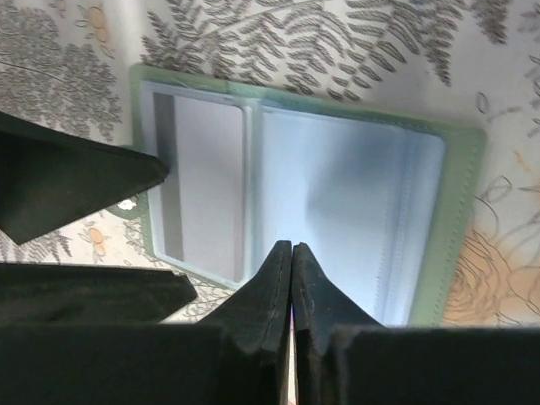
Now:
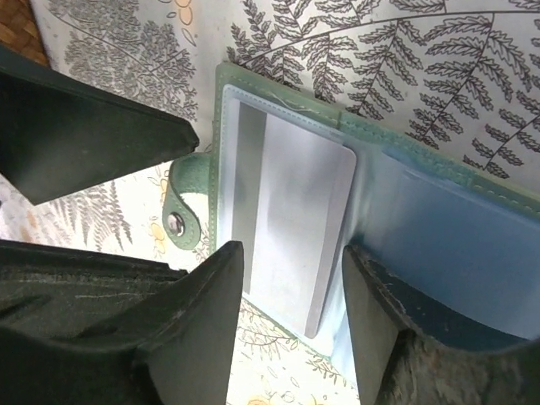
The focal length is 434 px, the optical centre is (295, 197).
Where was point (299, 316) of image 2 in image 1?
[227, 266]
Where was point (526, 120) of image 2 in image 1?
[355, 67]
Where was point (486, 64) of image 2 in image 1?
[323, 34]
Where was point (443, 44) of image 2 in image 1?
[295, 25]
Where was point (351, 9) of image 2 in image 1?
[230, 11]
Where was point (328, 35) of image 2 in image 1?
[217, 32]
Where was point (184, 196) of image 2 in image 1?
hidden
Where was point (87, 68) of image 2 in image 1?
[11, 96]
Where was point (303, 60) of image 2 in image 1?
[202, 54]
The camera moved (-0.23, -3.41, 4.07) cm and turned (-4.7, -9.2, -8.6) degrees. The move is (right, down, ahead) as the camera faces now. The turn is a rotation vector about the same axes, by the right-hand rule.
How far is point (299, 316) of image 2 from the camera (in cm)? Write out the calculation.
Match in image 1: (227, 266)
Lens distortion: small
Corrected for the turn = (227, 266) rotated by (4.7, 9.2, 8.6) degrees = (291, 224)
Shift in y = 224 - 316 = -92 px
Pixels from centre = 224 - 197 = 27 px
Depth = (focal length * move down - pixels from centre * move ahead) / shift = (434 * (-3.41) - 27 * 4.07) / (-92) = (-1479.94 - 109.89) / (-92) = -1589.83 / (-92) = 17.3 cm
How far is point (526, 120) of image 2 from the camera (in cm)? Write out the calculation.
Match in image 1: (355, 67)
Lens distortion: small
Corrected for the turn = (355, 67) rotated by (4.7, 9.2, 8.6) degrees = (454, 38)
Shift in y = 38 - 120 = -82 px
Pixels from centre = 38 - 197 = -159 px
Depth = (focal length * move down - pixels from centre * move ahead) / shift = (434 * (-3.41) - (-159) * 4.07) / (-82) = (-1479.94 - (-647.13)) / (-82) = -832.81 / (-82) = 10.2 cm
